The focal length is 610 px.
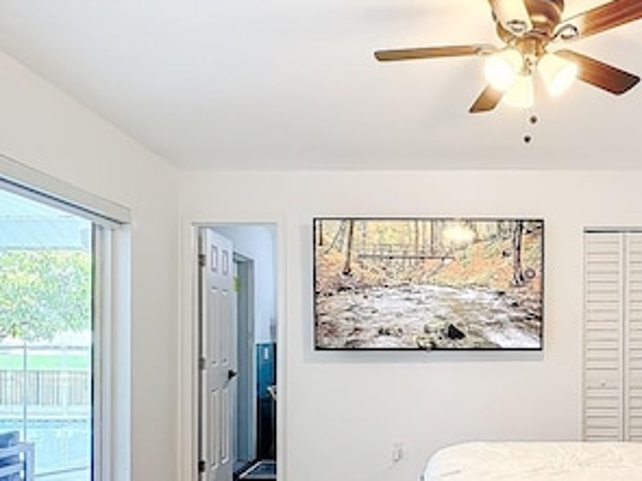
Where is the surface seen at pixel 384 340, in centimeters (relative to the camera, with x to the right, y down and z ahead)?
(45, 70, 420)

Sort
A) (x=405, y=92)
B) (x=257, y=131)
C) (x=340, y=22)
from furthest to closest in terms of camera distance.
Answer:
(x=257, y=131) → (x=405, y=92) → (x=340, y=22)

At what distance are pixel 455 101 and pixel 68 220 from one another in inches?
86.9

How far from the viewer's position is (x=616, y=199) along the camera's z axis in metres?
4.14

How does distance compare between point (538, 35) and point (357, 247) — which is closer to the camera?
point (538, 35)

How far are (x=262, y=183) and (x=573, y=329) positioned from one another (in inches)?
96.4

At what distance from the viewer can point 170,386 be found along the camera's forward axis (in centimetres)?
444

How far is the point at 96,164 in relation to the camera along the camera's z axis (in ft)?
12.2

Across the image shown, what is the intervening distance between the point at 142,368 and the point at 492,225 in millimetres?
2476

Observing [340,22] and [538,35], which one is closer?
[538,35]

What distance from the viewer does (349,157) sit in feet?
13.8

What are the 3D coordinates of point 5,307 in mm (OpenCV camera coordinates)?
(-1440, 349, 3190)

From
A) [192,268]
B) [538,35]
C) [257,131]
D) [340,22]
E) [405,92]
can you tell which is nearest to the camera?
[538,35]

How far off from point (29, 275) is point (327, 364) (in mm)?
1883

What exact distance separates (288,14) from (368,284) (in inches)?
85.9

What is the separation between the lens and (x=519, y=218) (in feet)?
13.8

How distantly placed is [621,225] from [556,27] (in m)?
2.52

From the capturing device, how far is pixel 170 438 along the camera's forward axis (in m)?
4.37

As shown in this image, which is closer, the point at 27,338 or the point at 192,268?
the point at 27,338

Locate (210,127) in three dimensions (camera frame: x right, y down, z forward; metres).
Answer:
(-0.59, -0.61, 3.80)

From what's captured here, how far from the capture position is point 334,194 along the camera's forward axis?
14.8 feet

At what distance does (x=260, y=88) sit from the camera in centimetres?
317

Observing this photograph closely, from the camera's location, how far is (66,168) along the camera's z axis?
11.3ft
